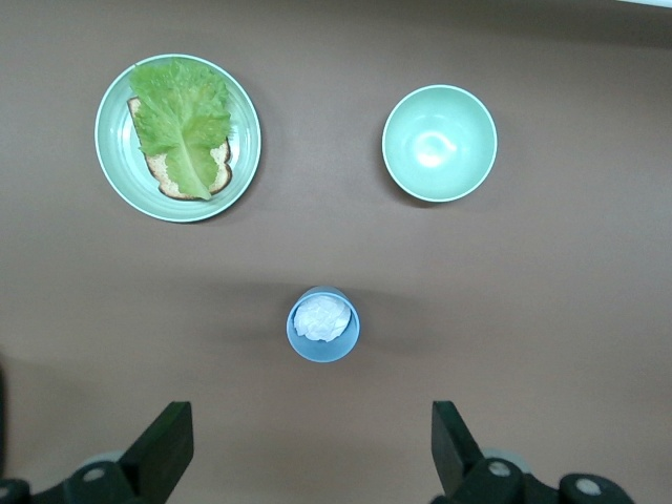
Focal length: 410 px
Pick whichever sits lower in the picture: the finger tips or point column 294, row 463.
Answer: point column 294, row 463
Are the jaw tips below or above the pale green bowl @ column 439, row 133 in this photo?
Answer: below
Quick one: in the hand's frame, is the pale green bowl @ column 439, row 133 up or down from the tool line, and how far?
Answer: up 185 mm
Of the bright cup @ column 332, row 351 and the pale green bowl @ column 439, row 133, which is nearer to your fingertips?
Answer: bright cup
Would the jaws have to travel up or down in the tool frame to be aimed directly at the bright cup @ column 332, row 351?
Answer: down
